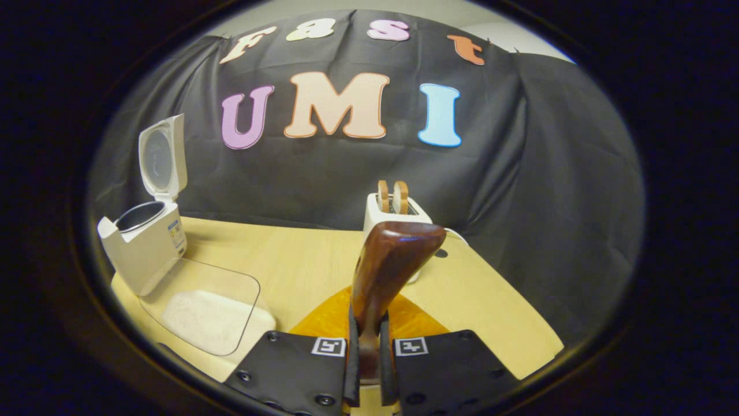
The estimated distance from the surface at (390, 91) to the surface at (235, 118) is 558 millimetres.
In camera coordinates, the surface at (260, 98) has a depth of 438 millimetres.
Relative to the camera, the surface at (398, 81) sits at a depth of 464 millimetres.
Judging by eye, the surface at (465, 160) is 576 millimetres from the camera.
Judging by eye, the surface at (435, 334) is 75 millimetres from the camera.
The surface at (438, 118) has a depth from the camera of 523 millimetres.
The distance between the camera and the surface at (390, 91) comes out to 479 millimetres.
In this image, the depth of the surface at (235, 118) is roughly 450 millimetres.
